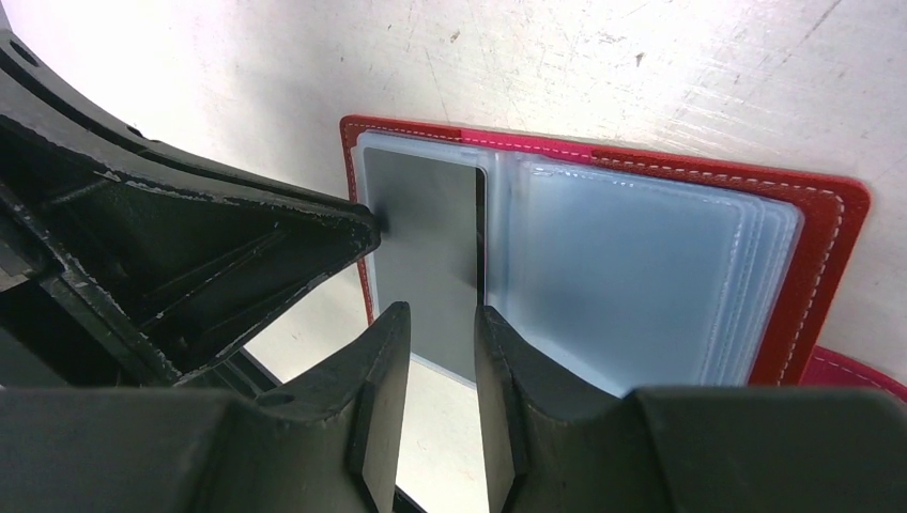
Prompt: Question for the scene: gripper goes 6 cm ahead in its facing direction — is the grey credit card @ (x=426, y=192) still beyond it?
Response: No

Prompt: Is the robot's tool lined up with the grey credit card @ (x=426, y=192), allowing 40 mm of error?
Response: Yes

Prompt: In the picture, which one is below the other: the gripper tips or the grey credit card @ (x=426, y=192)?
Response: The gripper tips

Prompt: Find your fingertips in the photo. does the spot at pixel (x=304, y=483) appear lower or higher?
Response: Lower

